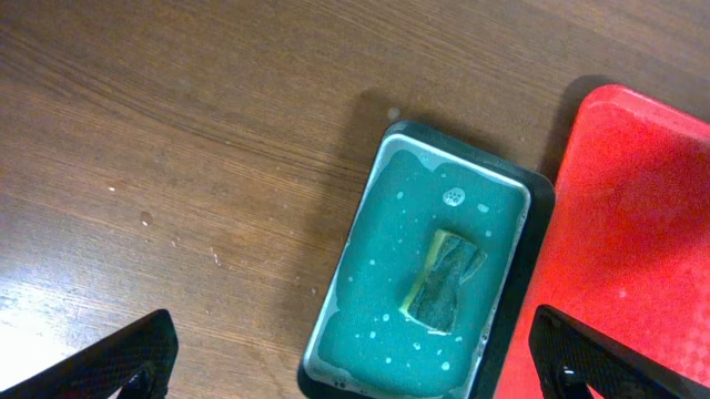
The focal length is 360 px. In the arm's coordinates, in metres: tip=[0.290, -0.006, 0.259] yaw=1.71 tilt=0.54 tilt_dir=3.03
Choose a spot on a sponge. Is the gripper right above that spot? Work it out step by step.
Sponge: pixel (446, 280)
Spot straight below the gripper: (316, 250)
Gap right in the image: about 0.129 m
Gap up in the image: about -0.029 m
Image right, in the arm's axes = (cos(yaw), sin(yaw)) = (cos(1.71), sin(1.71)) = (-0.139, 0.990)
Image up, in the arm's axes = (-sin(yaw), cos(yaw)) = (-0.990, -0.139)
Move = gap right * image right + gap up * image up = 0.129 * (-0.139, 0.990) + (-0.029) * (-0.990, -0.139) = (0.011, 0.132) m
Goal = tip + move = (0.290, -0.006) + (0.011, 0.132) = (0.301, 0.126) m
Distance to move = sqrt(0.011^2 + 0.132^2) = 0.132 m
Lined up (within 0.02 m)? 0.132 >= 0.02, so no
